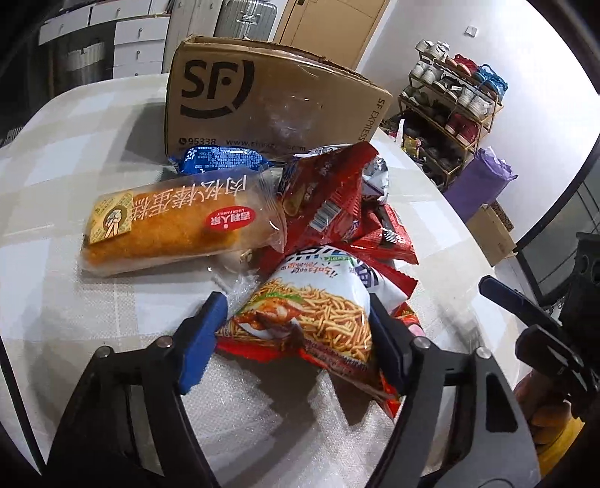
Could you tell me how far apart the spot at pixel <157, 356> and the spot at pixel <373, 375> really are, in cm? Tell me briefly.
Approximately 7.7 centimetres.

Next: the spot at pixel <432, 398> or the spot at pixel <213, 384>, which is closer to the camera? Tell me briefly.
Closer: the spot at pixel <432, 398>

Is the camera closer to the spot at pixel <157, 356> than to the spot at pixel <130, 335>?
yes

